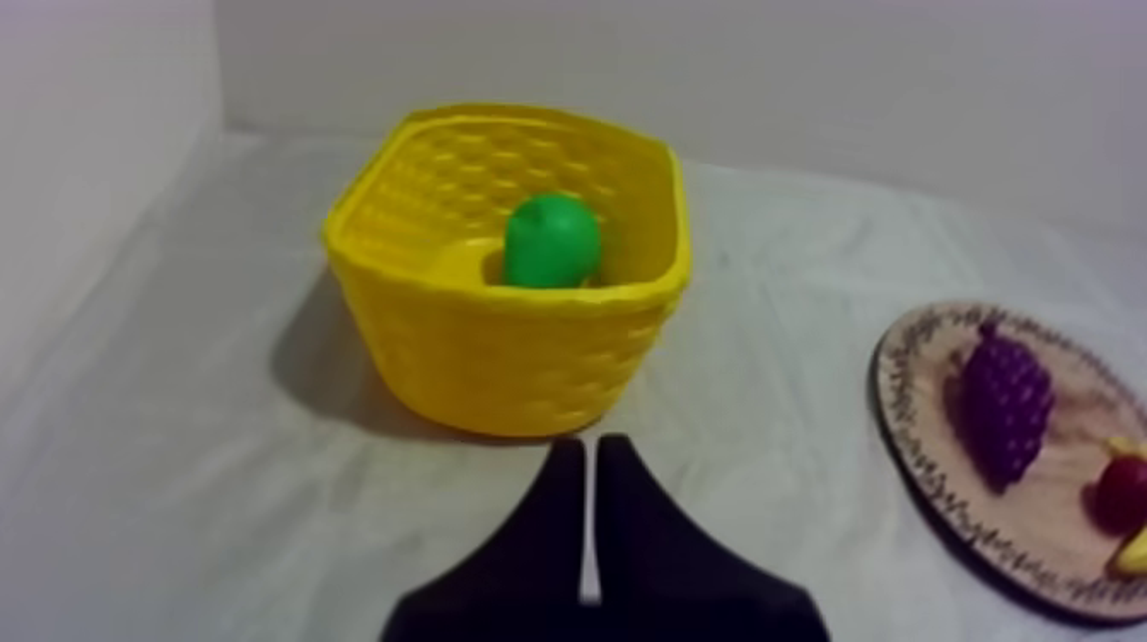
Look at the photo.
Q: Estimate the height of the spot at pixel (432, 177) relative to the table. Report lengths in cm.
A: 6.6 centimeters
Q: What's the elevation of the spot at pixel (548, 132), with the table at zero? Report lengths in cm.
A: 9.5 centimeters
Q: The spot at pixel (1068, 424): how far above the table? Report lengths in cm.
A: 0.0 centimeters
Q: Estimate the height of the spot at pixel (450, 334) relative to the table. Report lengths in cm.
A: 8.4 centimeters
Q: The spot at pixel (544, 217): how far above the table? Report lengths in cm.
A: 6.7 centimeters
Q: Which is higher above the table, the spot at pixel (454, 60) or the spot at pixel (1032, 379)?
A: The spot at pixel (454, 60)
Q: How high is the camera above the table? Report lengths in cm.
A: 28.5 centimeters
